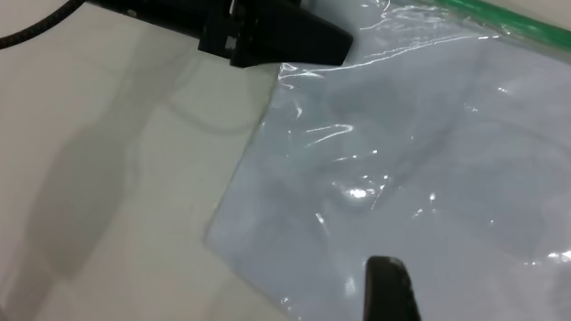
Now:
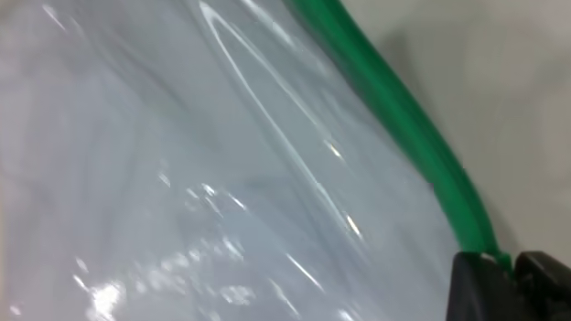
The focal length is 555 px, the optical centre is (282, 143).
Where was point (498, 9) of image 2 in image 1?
out of view
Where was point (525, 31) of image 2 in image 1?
out of view
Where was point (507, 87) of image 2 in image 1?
[498, 1]
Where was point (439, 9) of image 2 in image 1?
out of view
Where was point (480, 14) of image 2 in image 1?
out of view
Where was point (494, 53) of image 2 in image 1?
out of view
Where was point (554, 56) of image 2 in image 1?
out of view
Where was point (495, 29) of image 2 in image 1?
out of view
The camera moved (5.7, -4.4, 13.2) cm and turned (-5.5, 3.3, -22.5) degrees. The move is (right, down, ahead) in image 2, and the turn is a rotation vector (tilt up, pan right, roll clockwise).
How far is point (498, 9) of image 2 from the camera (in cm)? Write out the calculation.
Same point in image 1: out of view, so can't triangulate
Estimated depth ~ 21.3 cm
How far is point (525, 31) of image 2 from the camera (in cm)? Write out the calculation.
Same point in image 1: out of view, so can't triangulate
Estimated depth ~ 20.5 cm
